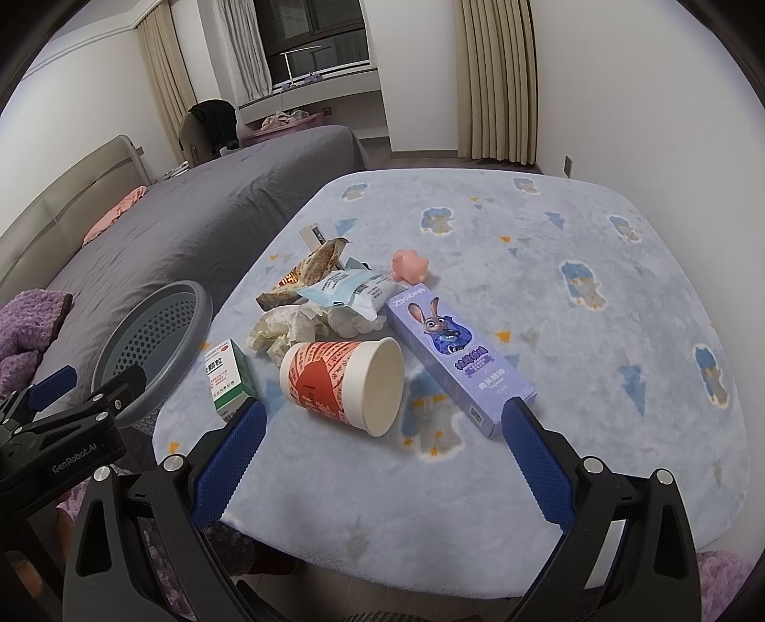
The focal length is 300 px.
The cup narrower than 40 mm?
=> No.
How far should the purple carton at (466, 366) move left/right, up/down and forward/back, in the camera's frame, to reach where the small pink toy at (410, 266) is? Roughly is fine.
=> 34 mm left, 96 mm up, 100 mm forward.
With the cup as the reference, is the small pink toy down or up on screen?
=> Up.
